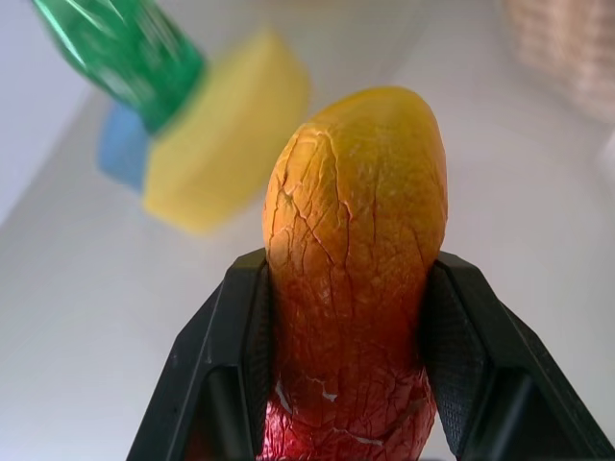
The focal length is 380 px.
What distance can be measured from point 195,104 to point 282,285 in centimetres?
19.6

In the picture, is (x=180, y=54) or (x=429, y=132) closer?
(x=429, y=132)

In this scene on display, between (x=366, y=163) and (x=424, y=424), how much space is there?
2.28 inches

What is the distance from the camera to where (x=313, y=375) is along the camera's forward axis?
0.246ft

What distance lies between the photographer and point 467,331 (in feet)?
0.210

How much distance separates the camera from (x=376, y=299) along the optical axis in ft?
0.236

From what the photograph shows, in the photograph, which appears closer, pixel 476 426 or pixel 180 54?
pixel 476 426

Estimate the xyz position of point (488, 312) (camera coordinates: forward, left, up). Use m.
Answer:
(0.066, -0.031, -0.014)

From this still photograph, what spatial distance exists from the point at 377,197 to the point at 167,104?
0.225 metres

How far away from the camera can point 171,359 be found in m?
0.064

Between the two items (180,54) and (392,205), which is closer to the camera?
(392,205)

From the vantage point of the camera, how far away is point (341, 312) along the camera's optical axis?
0.072m

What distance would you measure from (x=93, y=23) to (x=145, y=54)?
0.030m

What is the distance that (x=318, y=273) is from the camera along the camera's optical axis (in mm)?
72

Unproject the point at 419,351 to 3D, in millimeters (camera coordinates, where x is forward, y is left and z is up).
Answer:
(79, -23, -25)

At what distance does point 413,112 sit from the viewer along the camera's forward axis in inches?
3.07

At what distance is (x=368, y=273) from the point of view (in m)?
0.071

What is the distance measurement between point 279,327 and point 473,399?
3.7 cm

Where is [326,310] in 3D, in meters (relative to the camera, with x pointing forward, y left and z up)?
(0.072, -0.004, -0.015)

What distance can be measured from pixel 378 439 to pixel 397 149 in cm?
5.9

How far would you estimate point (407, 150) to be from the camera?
0.074m
